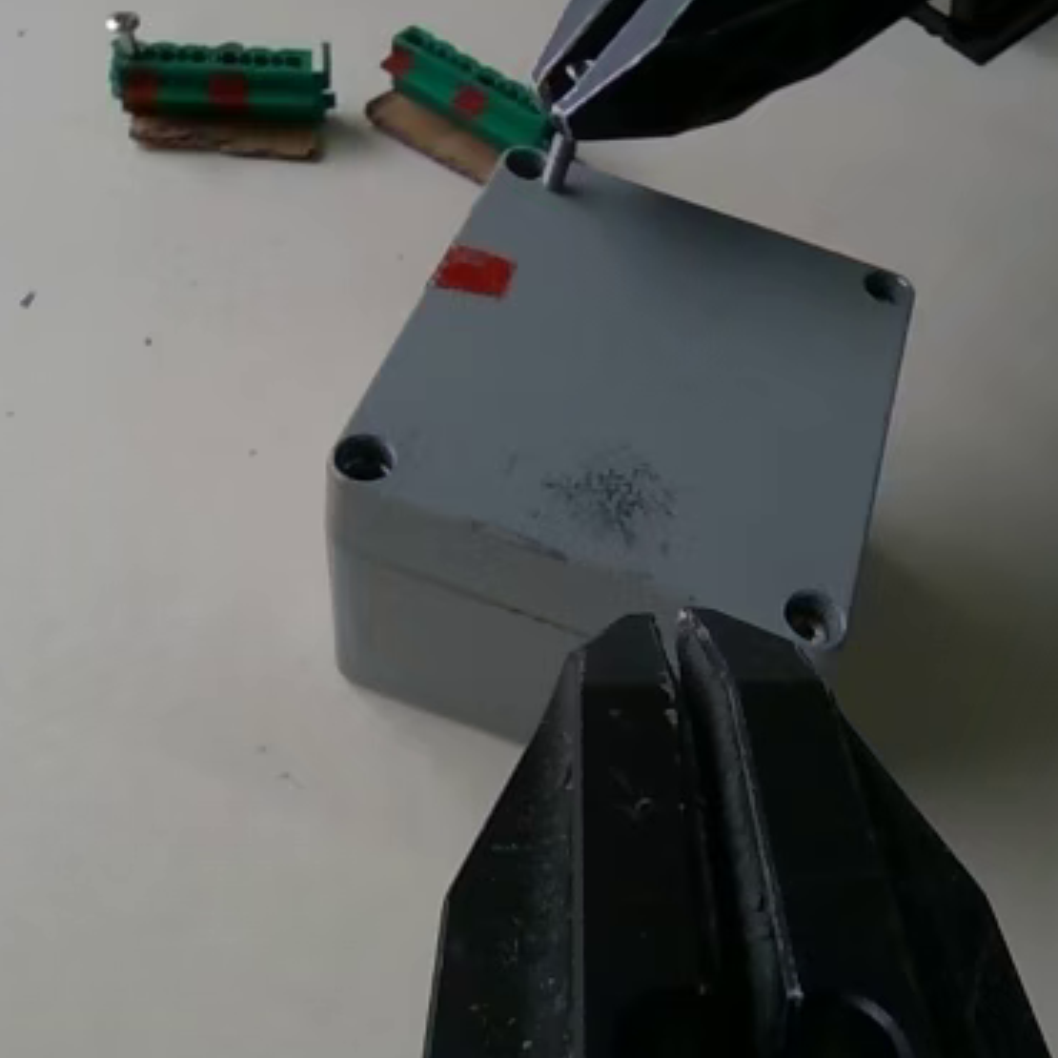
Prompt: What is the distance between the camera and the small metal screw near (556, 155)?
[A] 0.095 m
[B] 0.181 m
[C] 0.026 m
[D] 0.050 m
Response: B

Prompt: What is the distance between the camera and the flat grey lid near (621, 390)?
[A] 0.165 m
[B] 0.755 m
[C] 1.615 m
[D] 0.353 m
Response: A

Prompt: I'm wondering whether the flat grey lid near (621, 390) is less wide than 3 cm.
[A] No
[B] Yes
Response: A

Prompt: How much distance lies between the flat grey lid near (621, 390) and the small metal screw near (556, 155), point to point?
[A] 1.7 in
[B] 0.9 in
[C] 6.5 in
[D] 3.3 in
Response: A

